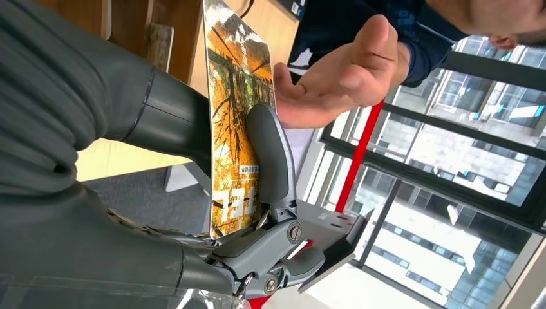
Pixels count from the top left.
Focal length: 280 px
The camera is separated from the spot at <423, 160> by 10.5 ft.
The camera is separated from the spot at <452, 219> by 10.0 ft.
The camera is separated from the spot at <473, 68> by 8.2 ft.
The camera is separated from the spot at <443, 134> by 10.1 ft.
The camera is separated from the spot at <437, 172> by 10.3 ft.
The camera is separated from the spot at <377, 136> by 10.9 ft.
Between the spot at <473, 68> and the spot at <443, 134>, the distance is 2.6 ft.
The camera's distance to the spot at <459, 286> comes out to 10.0 ft.
